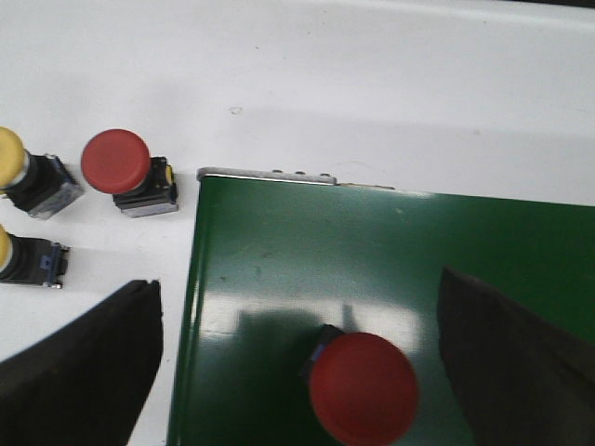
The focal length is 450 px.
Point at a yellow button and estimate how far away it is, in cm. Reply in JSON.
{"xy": [13, 152], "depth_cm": 25.7}
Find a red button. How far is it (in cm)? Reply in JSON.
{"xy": [363, 378], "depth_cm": 16.3}
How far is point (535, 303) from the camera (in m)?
0.243
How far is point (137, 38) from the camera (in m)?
0.360
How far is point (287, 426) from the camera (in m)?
0.227
